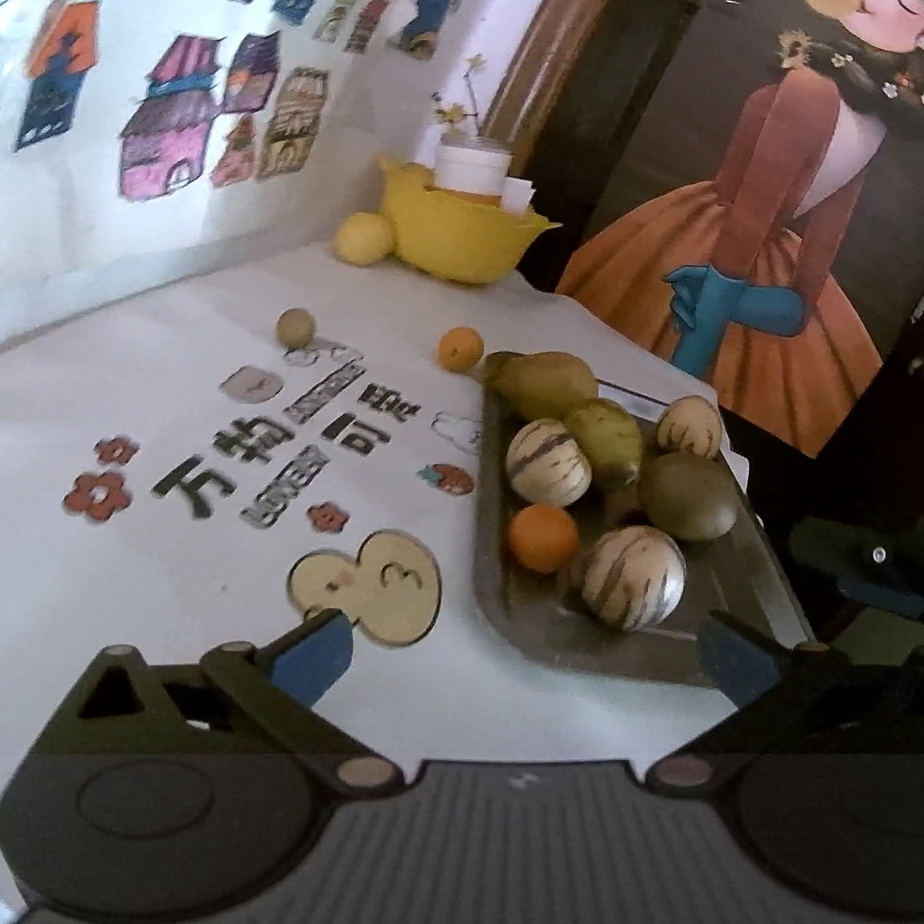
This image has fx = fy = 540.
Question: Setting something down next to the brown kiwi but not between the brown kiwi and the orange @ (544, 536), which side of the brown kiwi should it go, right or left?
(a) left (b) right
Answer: b

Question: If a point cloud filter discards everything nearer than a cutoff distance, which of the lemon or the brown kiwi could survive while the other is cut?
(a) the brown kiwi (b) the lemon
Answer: b

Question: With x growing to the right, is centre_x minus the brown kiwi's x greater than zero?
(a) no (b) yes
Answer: a

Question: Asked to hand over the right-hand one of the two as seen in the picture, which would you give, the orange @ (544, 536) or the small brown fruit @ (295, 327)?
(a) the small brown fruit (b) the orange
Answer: b

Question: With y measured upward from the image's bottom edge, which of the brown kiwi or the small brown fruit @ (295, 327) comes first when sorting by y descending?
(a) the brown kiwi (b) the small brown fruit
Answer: b

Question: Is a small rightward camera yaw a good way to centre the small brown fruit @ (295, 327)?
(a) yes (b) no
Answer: b

